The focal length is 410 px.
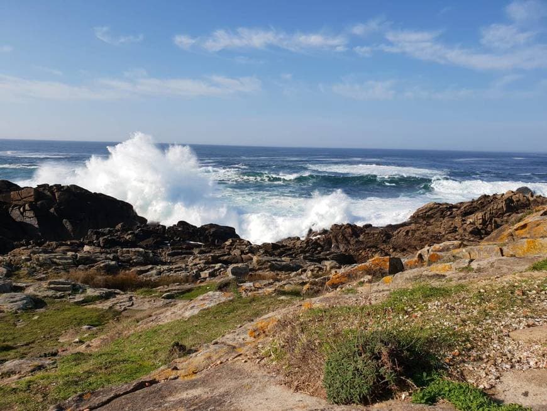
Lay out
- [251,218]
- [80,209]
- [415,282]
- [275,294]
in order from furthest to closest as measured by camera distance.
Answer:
[251,218], [80,209], [275,294], [415,282]

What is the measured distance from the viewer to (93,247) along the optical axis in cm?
2377

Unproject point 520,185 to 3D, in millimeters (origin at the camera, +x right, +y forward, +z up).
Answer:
(31220, 51531, 2539)

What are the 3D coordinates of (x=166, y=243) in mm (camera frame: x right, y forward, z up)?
(-7170, 27312, -2565)

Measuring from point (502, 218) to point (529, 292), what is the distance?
20.5 meters

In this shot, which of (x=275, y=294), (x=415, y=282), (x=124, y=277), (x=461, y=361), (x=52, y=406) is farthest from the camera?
(x=124, y=277)

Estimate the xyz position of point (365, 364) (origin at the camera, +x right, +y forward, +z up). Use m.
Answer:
(1.20, 5.32, -2.07)

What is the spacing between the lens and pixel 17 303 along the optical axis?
14922 millimetres

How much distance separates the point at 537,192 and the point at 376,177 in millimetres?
22439

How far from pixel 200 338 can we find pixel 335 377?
536cm

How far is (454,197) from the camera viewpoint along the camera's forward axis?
47.0m

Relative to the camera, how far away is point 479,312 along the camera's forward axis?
23.4ft

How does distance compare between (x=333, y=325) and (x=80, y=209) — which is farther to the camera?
(x=80, y=209)

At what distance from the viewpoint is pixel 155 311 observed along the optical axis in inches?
568

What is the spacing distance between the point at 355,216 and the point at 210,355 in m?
29.1

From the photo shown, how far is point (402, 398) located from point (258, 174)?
203 feet

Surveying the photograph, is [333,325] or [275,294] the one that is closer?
[333,325]

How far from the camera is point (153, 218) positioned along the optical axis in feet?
124

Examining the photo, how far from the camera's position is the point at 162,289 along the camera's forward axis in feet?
57.9

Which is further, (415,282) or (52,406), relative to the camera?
(415,282)

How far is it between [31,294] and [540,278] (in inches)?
670

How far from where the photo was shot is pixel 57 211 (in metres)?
29.1

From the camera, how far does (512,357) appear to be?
18.6ft
